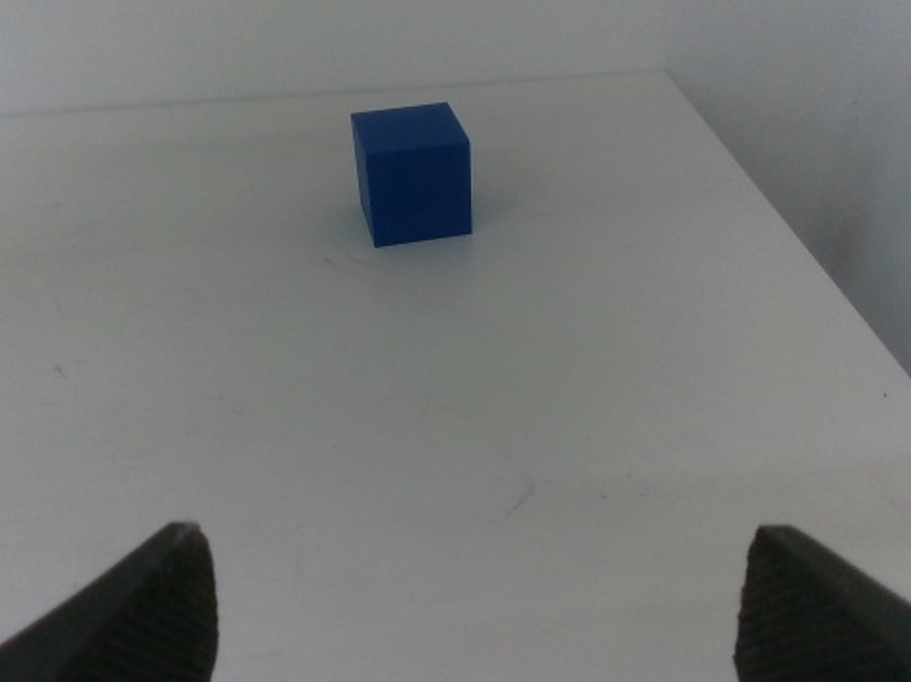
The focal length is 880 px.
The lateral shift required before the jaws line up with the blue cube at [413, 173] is 1.8 cm left.
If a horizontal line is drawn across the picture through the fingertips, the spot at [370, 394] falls above it.
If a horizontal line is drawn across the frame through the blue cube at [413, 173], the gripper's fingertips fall below it.
